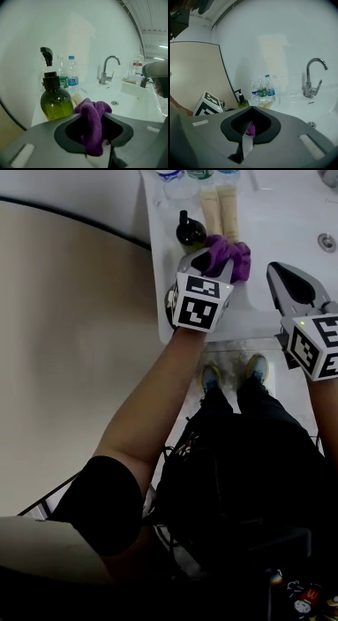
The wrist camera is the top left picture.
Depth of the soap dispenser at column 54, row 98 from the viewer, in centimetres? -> About 8.1 centimetres from the camera.
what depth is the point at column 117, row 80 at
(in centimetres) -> Roughly 65.0 centimetres.
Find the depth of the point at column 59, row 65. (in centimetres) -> The depth is 24.8 centimetres.
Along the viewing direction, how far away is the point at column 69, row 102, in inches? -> I'd estimate 3.9 inches.
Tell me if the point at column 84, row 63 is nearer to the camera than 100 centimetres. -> Yes.
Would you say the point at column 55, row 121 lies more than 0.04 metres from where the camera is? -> Yes.
